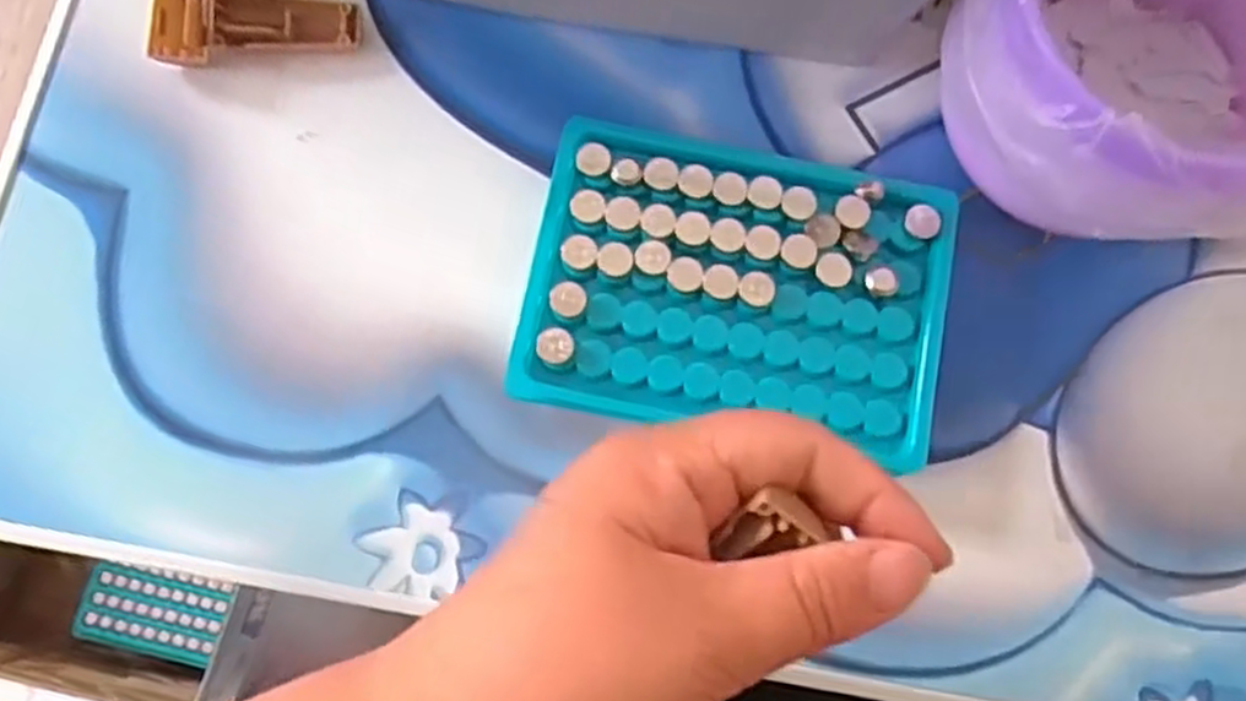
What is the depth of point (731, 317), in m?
0.291
